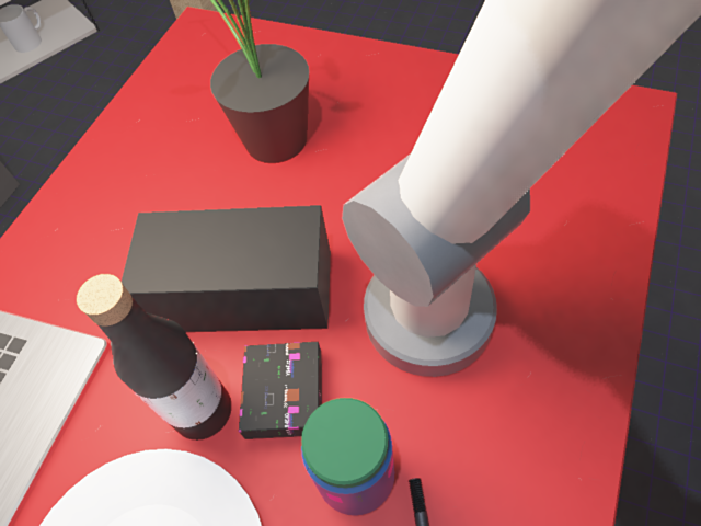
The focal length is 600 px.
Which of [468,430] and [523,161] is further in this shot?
[468,430]

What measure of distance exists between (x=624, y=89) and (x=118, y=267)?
57.8cm

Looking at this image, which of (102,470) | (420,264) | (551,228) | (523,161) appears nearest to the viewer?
(523,161)

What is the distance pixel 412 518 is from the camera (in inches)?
20.49

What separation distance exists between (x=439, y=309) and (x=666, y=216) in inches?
43.77

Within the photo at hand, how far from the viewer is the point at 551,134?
0.282 metres

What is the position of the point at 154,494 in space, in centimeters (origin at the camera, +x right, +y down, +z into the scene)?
(-17.6, 20.9, 54.2)

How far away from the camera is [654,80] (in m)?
1.645

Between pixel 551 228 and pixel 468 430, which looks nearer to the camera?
pixel 468 430

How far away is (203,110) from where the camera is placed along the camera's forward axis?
0.816 metres

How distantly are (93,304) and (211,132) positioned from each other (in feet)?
1.472

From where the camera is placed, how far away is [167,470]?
1.796 ft

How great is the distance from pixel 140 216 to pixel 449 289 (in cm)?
32.5

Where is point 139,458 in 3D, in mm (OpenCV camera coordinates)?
(-194, 180, 553)

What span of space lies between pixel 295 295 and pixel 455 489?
0.737ft

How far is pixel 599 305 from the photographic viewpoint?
61.4 cm

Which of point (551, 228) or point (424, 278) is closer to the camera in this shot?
point (424, 278)

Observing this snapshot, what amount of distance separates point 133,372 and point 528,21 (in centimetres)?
35.8

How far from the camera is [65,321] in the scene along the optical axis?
0.655 meters

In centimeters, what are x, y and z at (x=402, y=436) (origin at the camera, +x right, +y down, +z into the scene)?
(4.8, 16.1, 55.9)

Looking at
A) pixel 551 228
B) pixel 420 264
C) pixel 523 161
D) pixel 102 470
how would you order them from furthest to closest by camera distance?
pixel 551 228
pixel 102 470
pixel 420 264
pixel 523 161

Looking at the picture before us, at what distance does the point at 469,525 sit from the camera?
1.686 ft

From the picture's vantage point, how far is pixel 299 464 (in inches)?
21.78
